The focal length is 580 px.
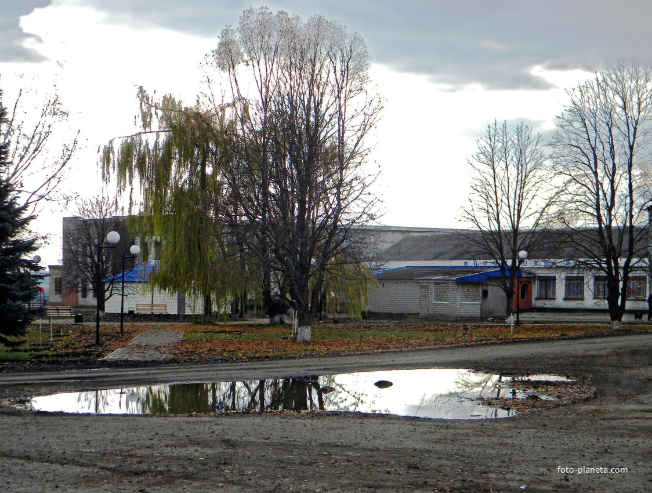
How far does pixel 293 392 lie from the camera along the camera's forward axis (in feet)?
37.5

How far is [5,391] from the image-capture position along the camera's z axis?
35.8 ft

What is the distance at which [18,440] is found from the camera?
22.5ft

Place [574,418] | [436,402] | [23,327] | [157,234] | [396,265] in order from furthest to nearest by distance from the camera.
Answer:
[396,265], [157,234], [23,327], [436,402], [574,418]

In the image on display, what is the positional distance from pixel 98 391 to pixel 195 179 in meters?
18.1

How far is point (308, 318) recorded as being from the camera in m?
20.8

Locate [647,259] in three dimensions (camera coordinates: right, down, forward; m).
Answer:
(23.58, 0.96, 42.38)

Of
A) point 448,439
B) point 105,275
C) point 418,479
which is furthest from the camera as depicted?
point 105,275

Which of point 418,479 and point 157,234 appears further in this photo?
point 157,234

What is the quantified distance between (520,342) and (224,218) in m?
11.9

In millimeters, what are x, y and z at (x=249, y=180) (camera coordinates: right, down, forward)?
(-2820, -2416, 21172)

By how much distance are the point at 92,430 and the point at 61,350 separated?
36.6ft

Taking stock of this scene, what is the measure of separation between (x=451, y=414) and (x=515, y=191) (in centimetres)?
2369

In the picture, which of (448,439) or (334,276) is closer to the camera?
(448,439)

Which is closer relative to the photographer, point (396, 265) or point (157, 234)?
point (157, 234)

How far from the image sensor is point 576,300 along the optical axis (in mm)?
45812

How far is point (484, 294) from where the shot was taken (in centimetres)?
3728

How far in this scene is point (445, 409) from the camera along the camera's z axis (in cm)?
980

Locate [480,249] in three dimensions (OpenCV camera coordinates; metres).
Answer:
(11.84, 0.24, 44.19)

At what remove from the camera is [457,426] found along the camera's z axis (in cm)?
815

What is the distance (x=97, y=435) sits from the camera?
7.14 m

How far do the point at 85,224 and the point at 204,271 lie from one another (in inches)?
892

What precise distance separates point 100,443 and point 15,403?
4032 mm
